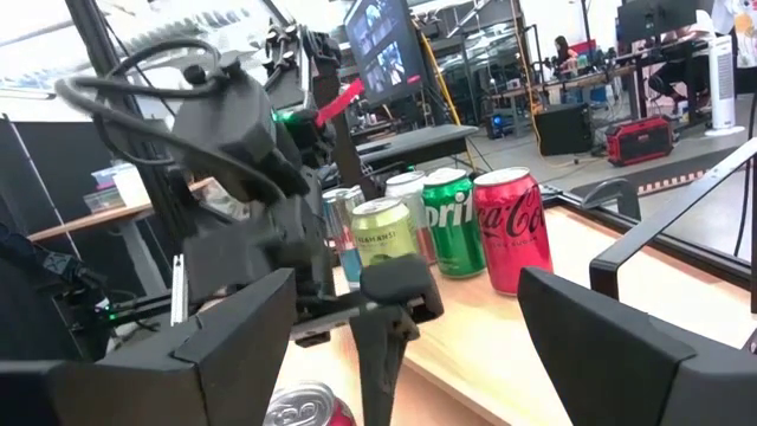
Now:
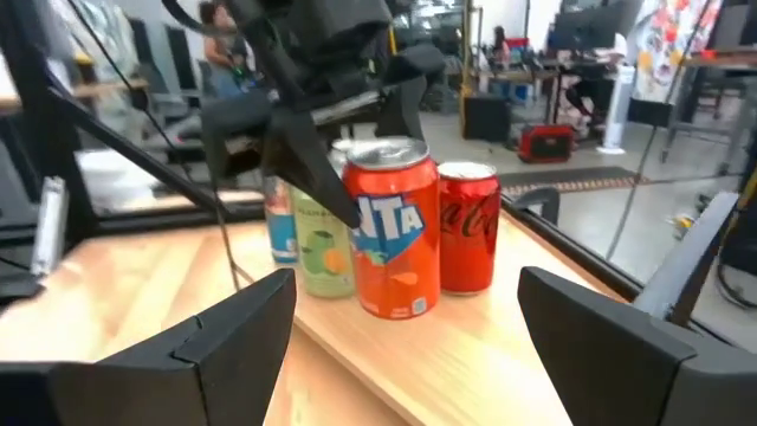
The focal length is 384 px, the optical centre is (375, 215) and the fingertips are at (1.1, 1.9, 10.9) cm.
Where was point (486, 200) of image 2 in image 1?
[523, 198]
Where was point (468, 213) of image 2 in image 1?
[509, 214]
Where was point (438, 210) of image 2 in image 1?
[479, 217]
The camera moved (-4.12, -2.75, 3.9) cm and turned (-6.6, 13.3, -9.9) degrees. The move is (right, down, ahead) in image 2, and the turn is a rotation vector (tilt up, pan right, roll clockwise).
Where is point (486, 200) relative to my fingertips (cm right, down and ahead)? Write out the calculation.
In image 1: (523, 198)
Lens distortion: small
With the camera's turn undone = (523, 198) rotated by (6.6, -13.3, 9.9) degrees = (433, 173)
Parallax in x = 433 - 486 = -53 px
Pixels from centre = 433 - 375 = 58 px
Depth = (focal length * move right - pixels from centre * move ahead) / parallax = (384 * (-4.12) - 58 * 3.9) / (-53) = (-1582.08 - 226.2) / (-53) = -1808.28 / (-53) = 34.1 cm
Right of the camera = (x - centre x) * depth / focal length = (486 - 375) * 34.1 / 384 = 9.9 cm
Down from the camera = (y - centre y) * depth / focal length = (200 - 215) * 34.1 / 384 = -1.3 cm
Offset = (right, down, depth) - fingertips = (9.9, -1.3, 34.1) - (1.1, 1.9, 10.9) = (8.8, -3.2, 23.2) cm
If I closed now, would that point be between the fingertips? no
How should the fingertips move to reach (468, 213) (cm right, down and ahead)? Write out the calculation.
In image 1: (509, 214)
Lens distortion: small
With the camera's turn undone = (509, 214) rotated by (6.6, -13.3, 9.9) degrees = (418, 185)
Parallax in x = 418 - 468 = -50 px
Pixels from centre = 418 - 375 = 43 px
Depth = (focal length * move right - pixels from centre * move ahead) / parallax = (384 * (-4.12) - 43 * 3.9) / (-50) = (-1582.08 - 167.7) / (-50) = -1749.78 / (-50) = 35.0 cm
Right of the camera = (x - centre x) * depth / focal length = (468 - 375) * 35.0 / 384 = 8.5 cm
Down from the camera = (y - centre y) * depth / focal length = (213 - 215) * 35.0 / 384 = -0.2 cm
Offset = (right, down, depth) - fingertips = (8.5, -0.2, 35.0) - (1.1, 1.9, 10.9) = (7.4, -2.1, 24.1) cm
If I closed now, would that point be between the fingertips? no
